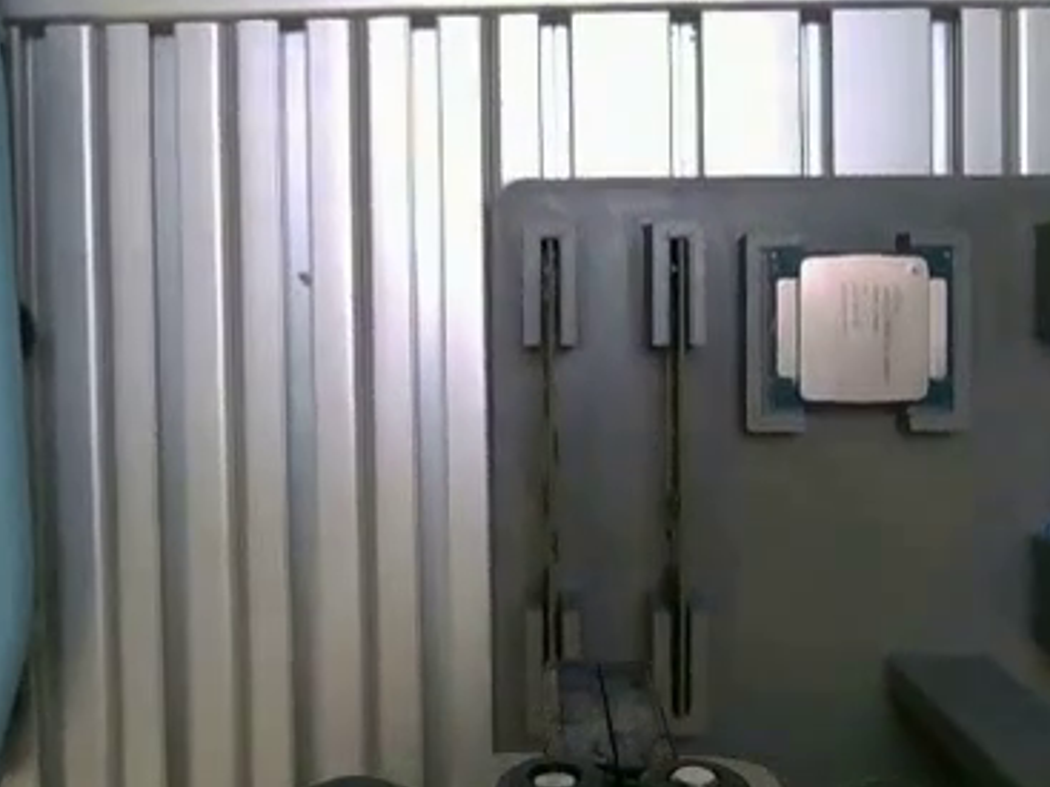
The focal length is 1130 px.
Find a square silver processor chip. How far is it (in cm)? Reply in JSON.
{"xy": [868, 319], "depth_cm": 32.3}
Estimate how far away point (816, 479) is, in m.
0.337
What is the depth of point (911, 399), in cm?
32.4
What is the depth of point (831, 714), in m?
0.338
